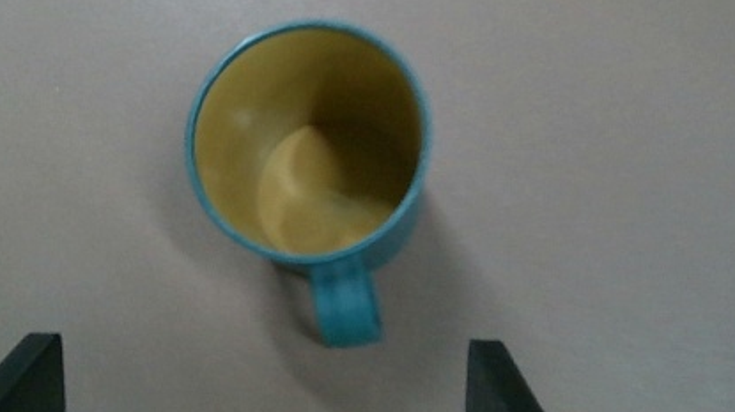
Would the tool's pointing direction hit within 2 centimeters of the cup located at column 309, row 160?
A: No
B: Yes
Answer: A
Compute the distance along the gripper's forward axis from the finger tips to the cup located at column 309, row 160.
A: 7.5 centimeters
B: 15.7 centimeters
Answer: B
